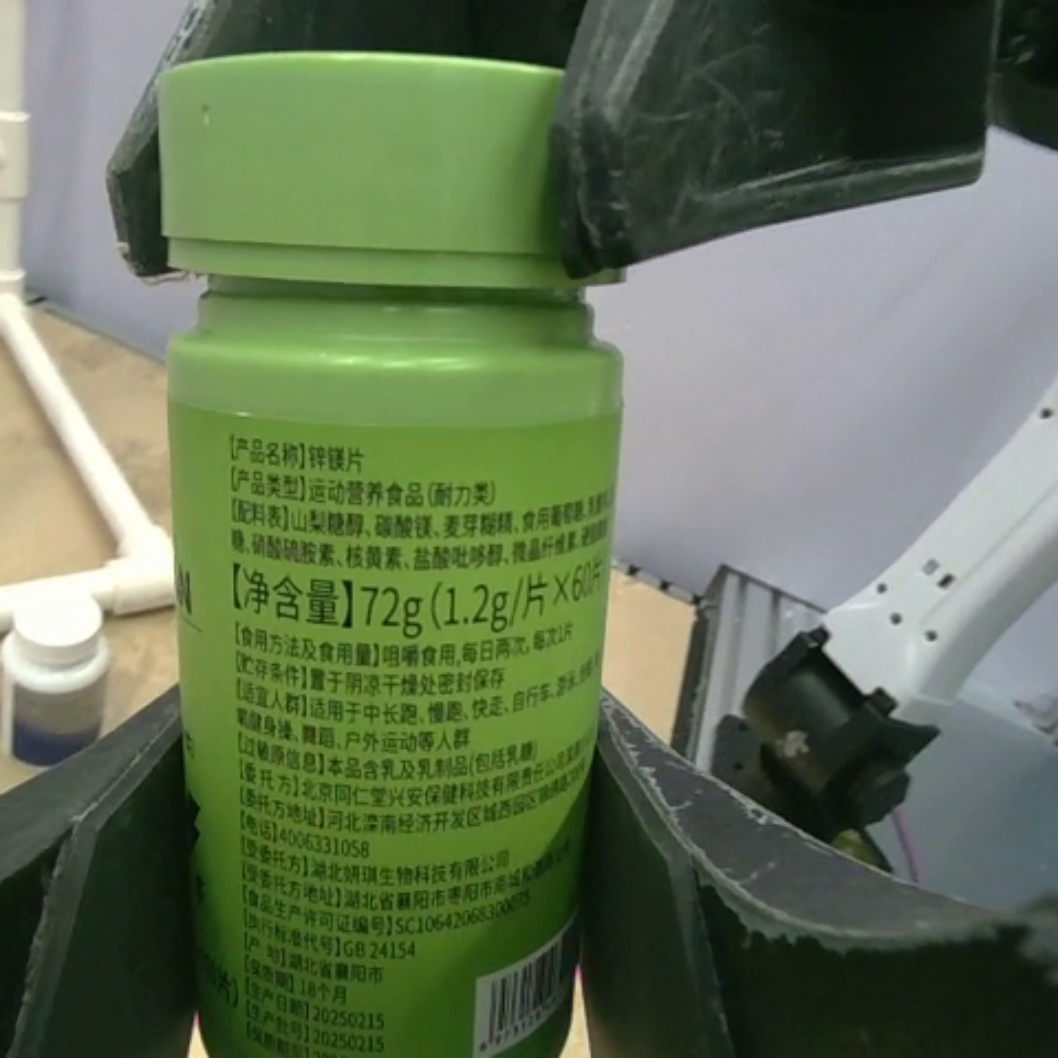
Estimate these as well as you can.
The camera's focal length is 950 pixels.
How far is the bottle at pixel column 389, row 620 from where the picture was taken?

approximately 9 cm

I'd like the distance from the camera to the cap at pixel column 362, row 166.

approximately 8 cm

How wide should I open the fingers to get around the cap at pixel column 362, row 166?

approximately 2 cm

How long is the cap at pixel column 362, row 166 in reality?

approximately 4 cm

